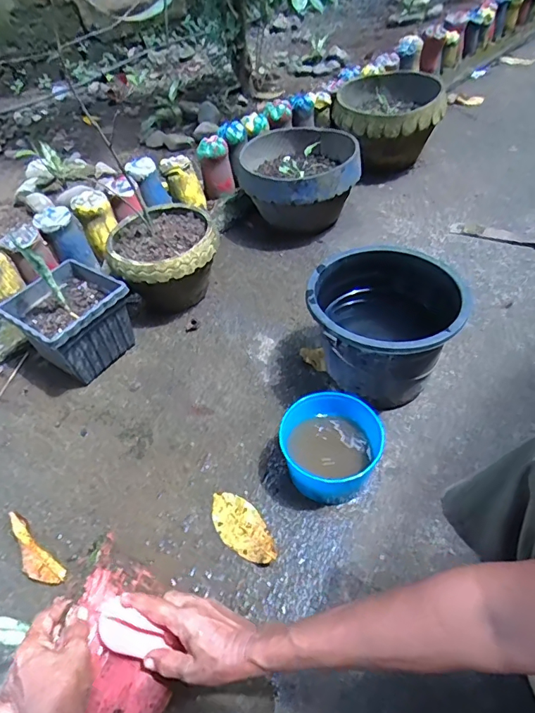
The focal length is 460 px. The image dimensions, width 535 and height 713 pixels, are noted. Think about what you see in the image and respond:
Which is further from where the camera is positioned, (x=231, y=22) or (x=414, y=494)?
(x=231, y=22)

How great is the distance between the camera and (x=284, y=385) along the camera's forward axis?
36.97 inches

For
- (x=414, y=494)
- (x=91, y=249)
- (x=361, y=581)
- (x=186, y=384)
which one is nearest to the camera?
(x=361, y=581)

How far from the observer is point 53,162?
5.295 feet

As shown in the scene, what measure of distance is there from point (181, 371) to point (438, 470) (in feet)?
1.79

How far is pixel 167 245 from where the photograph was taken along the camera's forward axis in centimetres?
102.7

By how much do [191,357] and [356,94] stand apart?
106.0cm

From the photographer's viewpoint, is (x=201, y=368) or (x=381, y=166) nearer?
(x=201, y=368)

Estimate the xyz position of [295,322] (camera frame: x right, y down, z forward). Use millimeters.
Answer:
(65, -79, 1061)

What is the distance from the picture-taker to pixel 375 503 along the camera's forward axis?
0.76 meters

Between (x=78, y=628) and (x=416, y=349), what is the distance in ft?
1.83

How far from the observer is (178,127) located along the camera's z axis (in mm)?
1977

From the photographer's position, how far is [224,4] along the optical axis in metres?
1.78

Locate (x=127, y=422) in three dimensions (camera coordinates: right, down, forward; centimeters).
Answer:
(-28.0, 13.3, 91.0)

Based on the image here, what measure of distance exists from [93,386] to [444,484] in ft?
2.36

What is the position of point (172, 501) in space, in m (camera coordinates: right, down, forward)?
(-0.164, 0.251, 0.790)

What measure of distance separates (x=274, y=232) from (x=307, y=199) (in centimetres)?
22.8

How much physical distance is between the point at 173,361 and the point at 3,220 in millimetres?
1036

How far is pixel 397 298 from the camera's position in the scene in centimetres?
90.5

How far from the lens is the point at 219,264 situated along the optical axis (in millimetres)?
1232

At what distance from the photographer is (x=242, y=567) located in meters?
0.71

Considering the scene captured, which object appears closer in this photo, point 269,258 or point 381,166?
point 269,258

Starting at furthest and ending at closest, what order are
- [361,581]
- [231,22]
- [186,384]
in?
[231,22]
[186,384]
[361,581]
